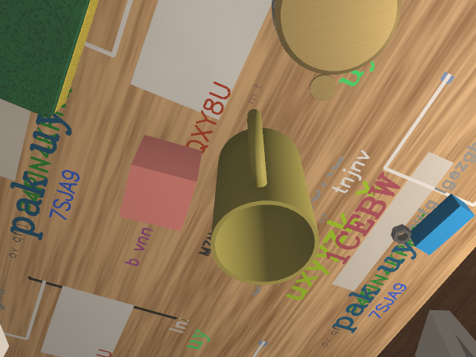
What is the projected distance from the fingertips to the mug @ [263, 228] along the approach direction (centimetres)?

That'd be 20.6cm.

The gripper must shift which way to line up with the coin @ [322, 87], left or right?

I'm going with right.

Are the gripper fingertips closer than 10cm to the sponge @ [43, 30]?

No.

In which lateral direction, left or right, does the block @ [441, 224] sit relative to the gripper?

Right, I think.

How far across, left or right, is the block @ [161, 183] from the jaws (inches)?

It's 2.5in to the left.

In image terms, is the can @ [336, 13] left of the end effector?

No.

